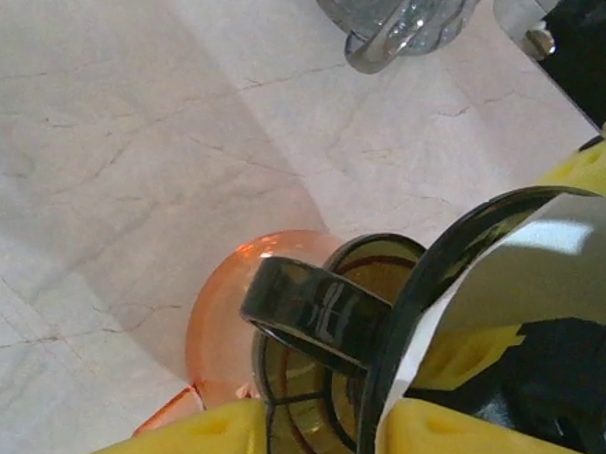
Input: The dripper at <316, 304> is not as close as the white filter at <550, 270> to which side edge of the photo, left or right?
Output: Right.
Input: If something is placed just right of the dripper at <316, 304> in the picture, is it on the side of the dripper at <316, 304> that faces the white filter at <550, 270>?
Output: Yes.
